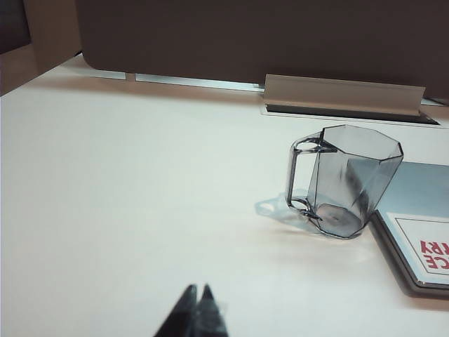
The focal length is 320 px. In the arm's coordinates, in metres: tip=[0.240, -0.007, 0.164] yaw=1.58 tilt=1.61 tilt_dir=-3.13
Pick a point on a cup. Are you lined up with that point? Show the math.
Cup: pixel (358, 161)
Spot straight below the gripper: below the picture
Error right in the picture ≈ 0.126 m
Error up in the picture ≈ 0.194 m
Picture right, in the arm's axes = (cos(yaw), sin(yaw)) = (cos(1.58), sin(1.58)) = (-0.009, 1.000)
Picture up, in the arm's axes = (-sin(yaw), cos(yaw)) = (-1.000, -0.009)
Move = error right × picture right + error up × picture up = 0.126 × (-0.009, 1.000) + 0.194 × (-1.000, -0.009) = (-0.195, 0.124) m
Goal = tip + move = (0.240, -0.007) + (-0.195, 0.124) = (0.045, 0.117) m
Distance to move = √((-0.195)² + 0.124²) = 0.231 m
Lined up (within 0.02 m)? 0.231 ≥ 0.02, so no
